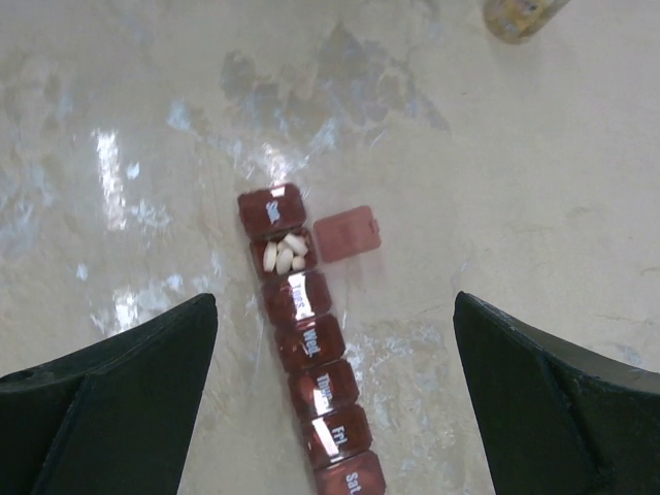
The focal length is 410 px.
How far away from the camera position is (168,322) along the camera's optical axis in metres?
0.110

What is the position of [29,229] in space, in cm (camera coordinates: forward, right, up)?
(24.0, -18.5, 1.5)

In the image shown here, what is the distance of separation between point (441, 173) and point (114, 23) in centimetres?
25.1

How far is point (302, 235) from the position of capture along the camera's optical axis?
25.7cm

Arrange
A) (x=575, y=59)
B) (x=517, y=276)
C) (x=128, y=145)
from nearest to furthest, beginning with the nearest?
1. (x=128, y=145)
2. (x=517, y=276)
3. (x=575, y=59)

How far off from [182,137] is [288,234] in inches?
3.90

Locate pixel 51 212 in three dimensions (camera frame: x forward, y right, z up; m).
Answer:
(0.244, -0.175, 0.025)

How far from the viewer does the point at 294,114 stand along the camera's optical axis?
28.9cm

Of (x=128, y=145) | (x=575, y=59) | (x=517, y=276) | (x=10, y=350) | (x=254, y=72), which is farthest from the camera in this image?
(x=575, y=59)

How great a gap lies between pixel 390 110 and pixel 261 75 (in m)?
0.098

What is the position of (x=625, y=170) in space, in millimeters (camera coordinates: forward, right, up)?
(349, 250, 72)

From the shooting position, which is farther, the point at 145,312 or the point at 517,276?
the point at 517,276

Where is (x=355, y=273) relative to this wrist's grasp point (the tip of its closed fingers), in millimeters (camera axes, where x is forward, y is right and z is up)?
(131, 13, 4)

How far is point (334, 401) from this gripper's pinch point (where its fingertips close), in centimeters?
11.5

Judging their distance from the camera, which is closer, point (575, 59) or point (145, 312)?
point (145, 312)

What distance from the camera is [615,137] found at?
35.2 cm

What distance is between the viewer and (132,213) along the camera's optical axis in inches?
10.01

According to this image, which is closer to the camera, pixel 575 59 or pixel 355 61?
pixel 355 61

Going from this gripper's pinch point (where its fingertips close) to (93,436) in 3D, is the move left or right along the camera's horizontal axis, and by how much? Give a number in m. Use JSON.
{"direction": "left", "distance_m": 0.044}

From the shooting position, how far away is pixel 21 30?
0.842ft

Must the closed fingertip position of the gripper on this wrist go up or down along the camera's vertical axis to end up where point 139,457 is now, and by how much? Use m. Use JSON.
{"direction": "down", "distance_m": 0.029}

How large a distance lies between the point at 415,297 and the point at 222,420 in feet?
0.490

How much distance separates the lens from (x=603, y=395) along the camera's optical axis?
66 millimetres

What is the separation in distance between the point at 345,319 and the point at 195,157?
14.7 centimetres

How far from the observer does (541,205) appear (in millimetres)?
323

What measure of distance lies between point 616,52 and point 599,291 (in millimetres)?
225

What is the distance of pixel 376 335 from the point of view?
0.907ft
